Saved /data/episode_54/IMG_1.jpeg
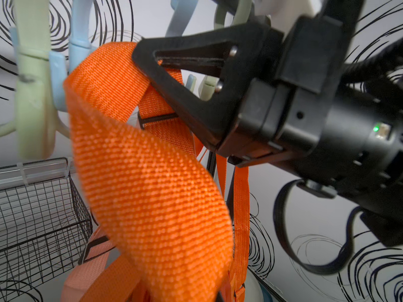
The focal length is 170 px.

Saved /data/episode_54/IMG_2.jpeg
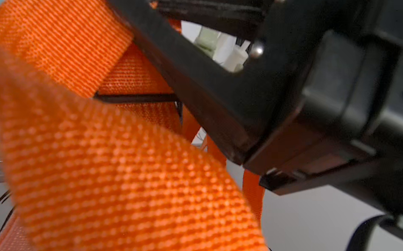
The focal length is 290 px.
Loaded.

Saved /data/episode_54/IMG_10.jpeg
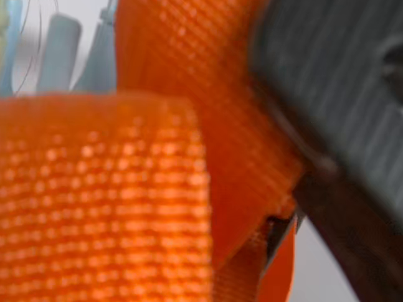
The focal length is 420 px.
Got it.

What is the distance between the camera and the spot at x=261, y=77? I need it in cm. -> 5.8 centimetres
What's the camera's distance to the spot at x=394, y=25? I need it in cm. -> 6.0 centimetres
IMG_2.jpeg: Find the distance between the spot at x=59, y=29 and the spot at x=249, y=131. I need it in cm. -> 7.4 centimetres
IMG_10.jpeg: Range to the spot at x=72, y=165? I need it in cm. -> 4.5 centimetres
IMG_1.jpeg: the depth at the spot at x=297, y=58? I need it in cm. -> 6.2 centimetres
